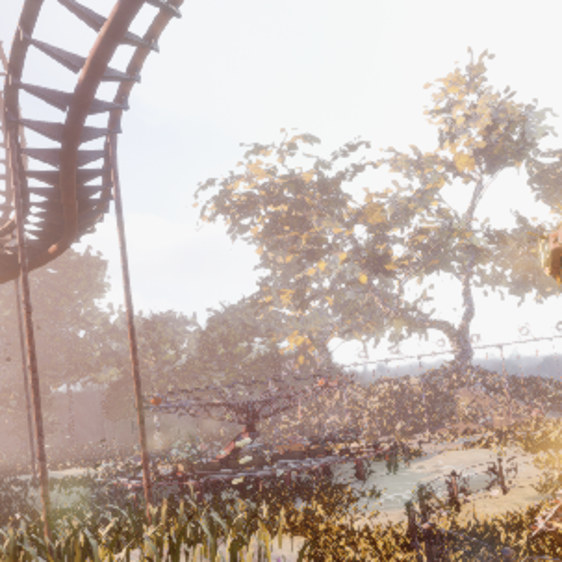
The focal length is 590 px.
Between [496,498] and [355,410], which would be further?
[355,410]

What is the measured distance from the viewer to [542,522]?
10120mm

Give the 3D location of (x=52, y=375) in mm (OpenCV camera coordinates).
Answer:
(-29493, 12789, 76619)

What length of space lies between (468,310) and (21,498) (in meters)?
46.3

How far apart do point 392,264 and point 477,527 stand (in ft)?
133

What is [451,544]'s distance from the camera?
999cm

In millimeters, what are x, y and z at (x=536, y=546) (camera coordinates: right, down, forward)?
(4739, 4921, 10194)

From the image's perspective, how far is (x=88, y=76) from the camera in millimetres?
11770

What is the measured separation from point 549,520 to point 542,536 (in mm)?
491

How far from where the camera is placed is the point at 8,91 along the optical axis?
1269 cm

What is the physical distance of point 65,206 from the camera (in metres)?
15.2

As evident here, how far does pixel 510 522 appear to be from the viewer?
11376 millimetres

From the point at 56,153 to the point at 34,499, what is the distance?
17525 mm

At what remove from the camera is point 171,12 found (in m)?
12.0

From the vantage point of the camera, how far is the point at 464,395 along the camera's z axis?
5064cm

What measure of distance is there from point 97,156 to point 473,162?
51.6m

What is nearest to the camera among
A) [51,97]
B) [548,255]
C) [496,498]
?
[548,255]

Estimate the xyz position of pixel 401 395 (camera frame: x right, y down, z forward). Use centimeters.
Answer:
(1064, 1037, 5089)

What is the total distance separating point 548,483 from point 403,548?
7.49 metres

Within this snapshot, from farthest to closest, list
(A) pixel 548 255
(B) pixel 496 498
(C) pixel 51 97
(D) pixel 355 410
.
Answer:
(D) pixel 355 410 → (B) pixel 496 498 → (C) pixel 51 97 → (A) pixel 548 255

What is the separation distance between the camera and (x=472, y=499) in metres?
14.7

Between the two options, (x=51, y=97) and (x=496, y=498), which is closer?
(x=51, y=97)
